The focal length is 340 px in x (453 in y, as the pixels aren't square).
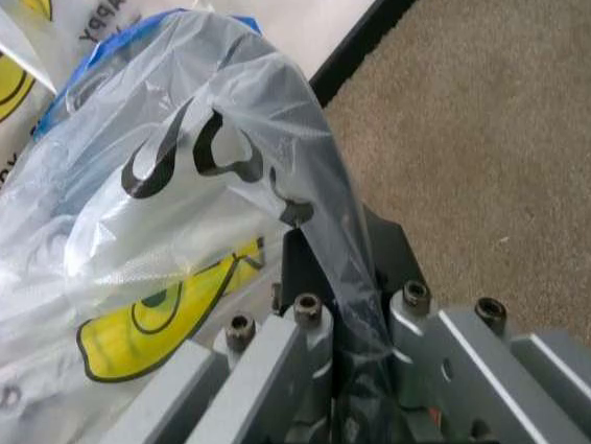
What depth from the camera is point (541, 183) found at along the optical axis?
13.99 inches

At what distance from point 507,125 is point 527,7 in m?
0.125

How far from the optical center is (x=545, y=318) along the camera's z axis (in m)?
0.322

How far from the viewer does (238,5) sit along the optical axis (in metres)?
0.420

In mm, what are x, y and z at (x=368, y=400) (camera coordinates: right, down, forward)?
(19, 35, 89)

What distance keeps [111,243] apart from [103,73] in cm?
6.3

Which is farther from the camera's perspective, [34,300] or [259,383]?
[34,300]

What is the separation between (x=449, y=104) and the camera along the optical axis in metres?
0.440

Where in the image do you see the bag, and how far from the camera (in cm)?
(175,203), 11.0 cm

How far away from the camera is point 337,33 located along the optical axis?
0.496 m

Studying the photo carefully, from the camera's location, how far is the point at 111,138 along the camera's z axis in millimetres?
131

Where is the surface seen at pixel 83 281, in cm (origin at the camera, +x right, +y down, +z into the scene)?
(-7.6, 1.6, 12.0)

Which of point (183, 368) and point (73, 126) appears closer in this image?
point (183, 368)

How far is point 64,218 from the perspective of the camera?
0.427 feet

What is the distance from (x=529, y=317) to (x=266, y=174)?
1.108ft

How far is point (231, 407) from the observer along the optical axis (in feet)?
0.200

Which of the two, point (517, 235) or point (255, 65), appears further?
point (517, 235)

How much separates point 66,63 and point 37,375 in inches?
10.19
